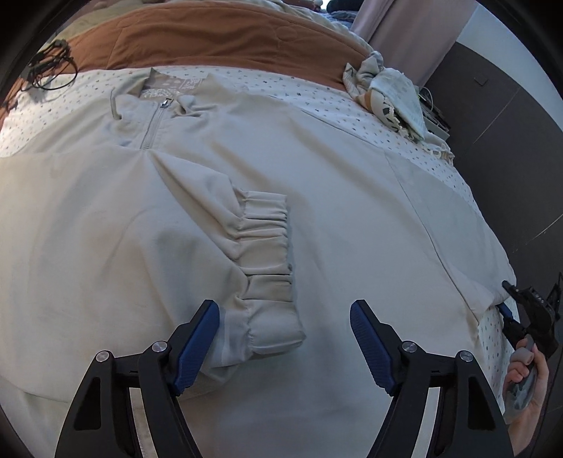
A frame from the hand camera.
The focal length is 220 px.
The flowered bed sheet at pixel column 292, row 85 is how far from the camera? Round it.
=> ~34 centimeters
The spot at pixel column 203, row 311 is how far from the camera? Round it.
=> ~9 centimeters
The spot at pixel column 217, row 261 is how far from the camera? Round it.
=> ~12 centimeters
The spot at pixel column 182, row 246 is how far from the camera? Round it.
=> ~12 centimeters
The spot at pixel column 285, row 125 is how far from the camera? Round it.
=> ~24 centimeters
The spot at pixel column 342, row 227 is how far from the camera? Round it.
=> ~19 centimeters
The spot at pixel column 218, row 80 vs the spot at pixel column 150, row 133: is the first one nearer the camera?
=> nope
